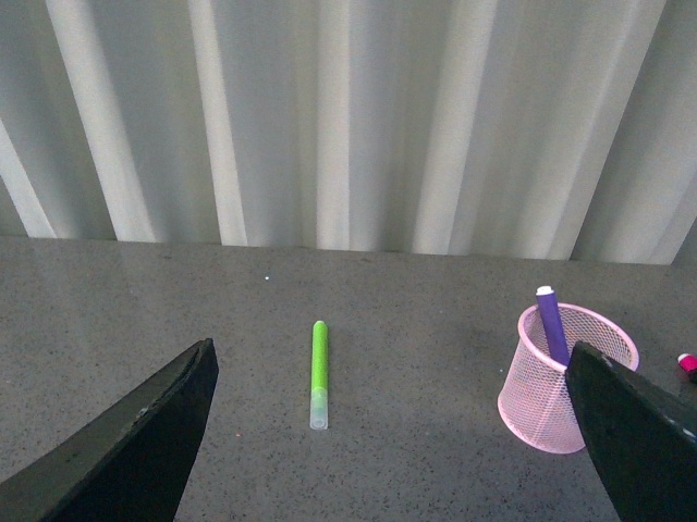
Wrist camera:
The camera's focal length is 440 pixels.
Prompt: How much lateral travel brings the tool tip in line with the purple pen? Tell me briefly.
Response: About 16.3 centimeters right.

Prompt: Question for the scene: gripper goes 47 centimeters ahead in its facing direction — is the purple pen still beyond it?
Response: no

